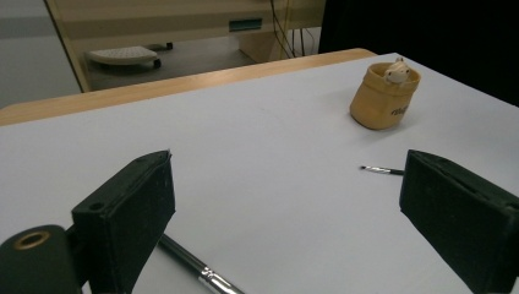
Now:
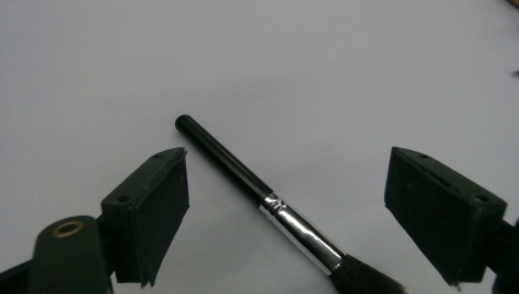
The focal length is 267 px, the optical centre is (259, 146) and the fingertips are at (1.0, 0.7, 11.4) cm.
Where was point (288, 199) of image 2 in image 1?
[221, 269]
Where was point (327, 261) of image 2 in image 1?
out of view
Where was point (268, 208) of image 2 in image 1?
[204, 277]
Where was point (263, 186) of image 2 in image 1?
[201, 263]
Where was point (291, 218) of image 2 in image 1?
[220, 284]
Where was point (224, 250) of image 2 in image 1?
out of view
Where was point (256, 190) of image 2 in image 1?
[195, 266]
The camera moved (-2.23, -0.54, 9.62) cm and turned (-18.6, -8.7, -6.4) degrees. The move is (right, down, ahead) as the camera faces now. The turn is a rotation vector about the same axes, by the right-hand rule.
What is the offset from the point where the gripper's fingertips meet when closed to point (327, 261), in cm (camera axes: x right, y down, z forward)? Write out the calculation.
In image 1: out of view, so can't triangulate
Estimated depth ≈ 12.8 cm
Right of the camera = (x − centre x) × depth ÷ focal length = (327 − 259) × 12.8 ÷ 267 = 3.3 cm
Down from the camera = (y − centre y) × depth ÷ focal length = (261 − 146) × 12.8 ÷ 267 = 5.5 cm
Offset = (right, down, depth) − fingertips = (3.3, 5.5, 12.8) − (1.0, 0.7, 11.4) = (2.3, 4.8, 1.4) cm
Is that point where the fingertips would close? no
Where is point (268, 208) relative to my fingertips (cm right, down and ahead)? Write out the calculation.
In image 1: (204, 277)
Lens distortion: small
Without the rotation = (204, 277) rotated by (18.6, 8.7, 6.4) degrees = (241, 176)
Shift in y = 176 − 208 = -32 px
Pixels from centre = 176 − 146 = 30 px
Depth = (focal length × move down − pixels from centre × move ahead) ÷ shift = (267 × (-0.54) − 30 × 9.62) ÷ (-32) = (-144.18 − 288.6) ÷ (-32) = -432.78 ÷ (-32) = 13.5 cm
Right of the camera = (x − centre x) × depth ÷ focal length = (268 − 259) × 13.5 ÷ 267 = 0.5 cm
Down from the camera = (y − centre y) × depth ÷ focal length = (208 − 146) × 13.5 ÷ 267 = 3.1 cm
Offset = (right, down, depth) − fingertips = (0.5, 3.1, 13.5) − (1.0, 0.7, 11.4) = (-0.5, 2.4, 2.1) cm
Is that point where the fingertips would close? no
